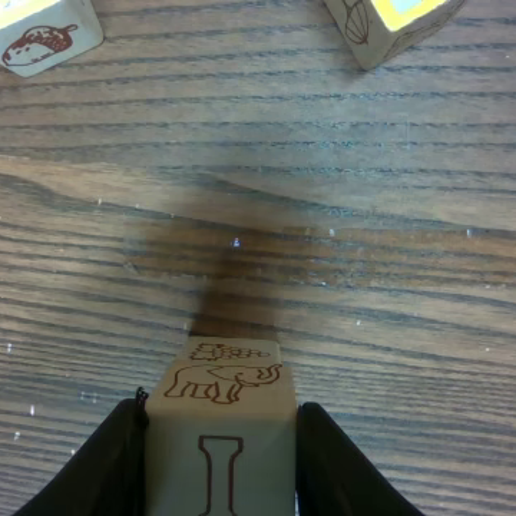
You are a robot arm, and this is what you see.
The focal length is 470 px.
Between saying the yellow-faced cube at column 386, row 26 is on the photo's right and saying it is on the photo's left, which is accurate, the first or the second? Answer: the first
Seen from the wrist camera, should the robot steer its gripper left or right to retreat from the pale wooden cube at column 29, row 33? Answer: right
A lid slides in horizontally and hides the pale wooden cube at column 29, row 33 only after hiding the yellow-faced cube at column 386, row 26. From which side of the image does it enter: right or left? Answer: right
